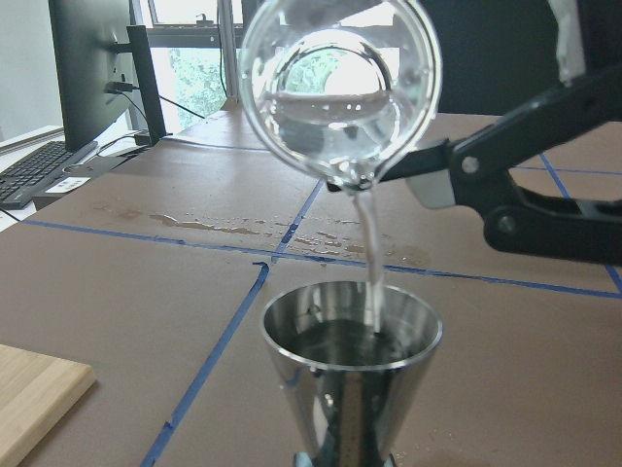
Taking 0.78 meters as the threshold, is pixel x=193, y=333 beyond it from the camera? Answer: No.
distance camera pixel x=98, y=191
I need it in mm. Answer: Close to 767 millimeters.
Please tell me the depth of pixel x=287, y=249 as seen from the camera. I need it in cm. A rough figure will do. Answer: 59 centimeters, roughly.
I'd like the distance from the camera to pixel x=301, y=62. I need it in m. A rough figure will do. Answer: Approximately 0.14 meters.
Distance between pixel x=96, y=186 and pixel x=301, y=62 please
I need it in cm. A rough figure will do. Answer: Close to 75 centimeters.
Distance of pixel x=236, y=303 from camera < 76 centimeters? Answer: Yes.
